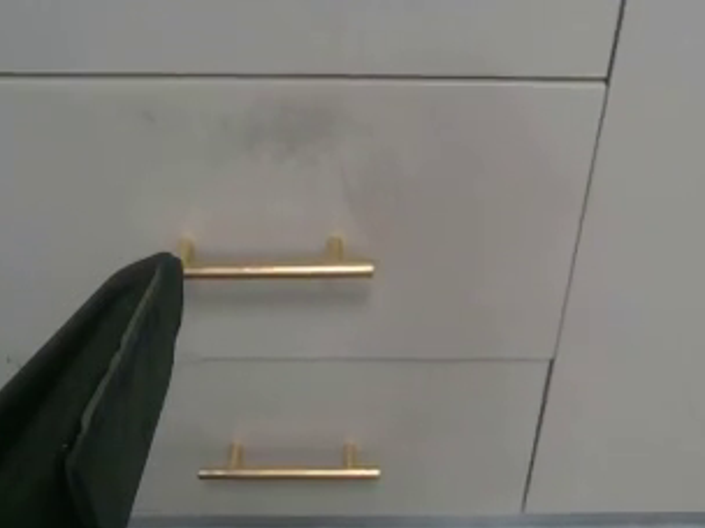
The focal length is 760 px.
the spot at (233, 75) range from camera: 16.3 in
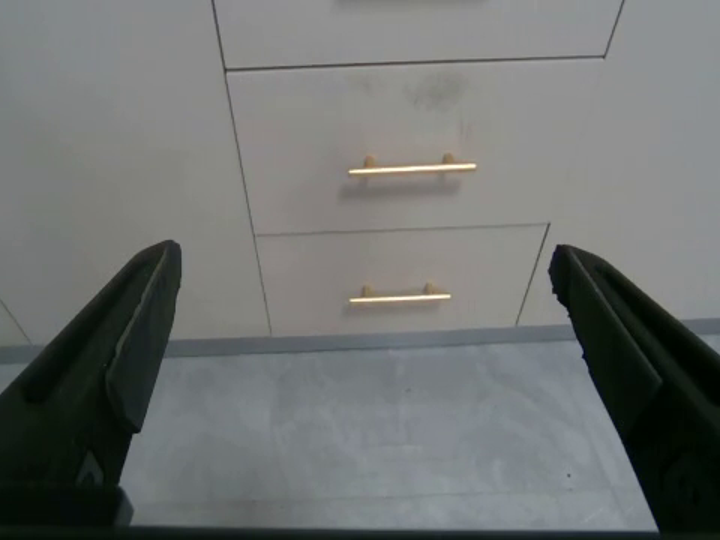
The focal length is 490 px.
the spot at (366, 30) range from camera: 19.3 in
